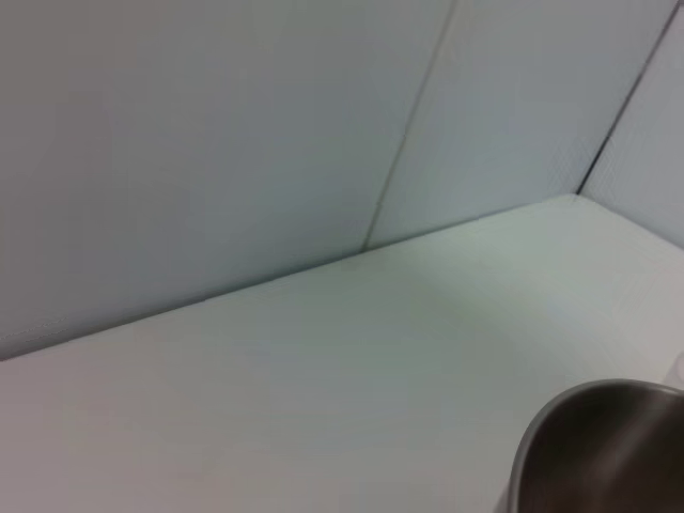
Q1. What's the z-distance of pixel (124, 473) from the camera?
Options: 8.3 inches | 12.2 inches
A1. 12.2 inches

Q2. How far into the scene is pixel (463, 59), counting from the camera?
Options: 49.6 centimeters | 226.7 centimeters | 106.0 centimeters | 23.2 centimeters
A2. 49.6 centimeters

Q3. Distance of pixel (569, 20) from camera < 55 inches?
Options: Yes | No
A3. Yes

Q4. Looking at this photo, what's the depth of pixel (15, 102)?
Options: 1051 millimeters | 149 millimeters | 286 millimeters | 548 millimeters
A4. 286 millimeters

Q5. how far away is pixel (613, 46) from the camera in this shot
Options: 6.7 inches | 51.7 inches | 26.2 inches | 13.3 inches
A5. 26.2 inches

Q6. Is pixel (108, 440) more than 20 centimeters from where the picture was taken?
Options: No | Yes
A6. Yes

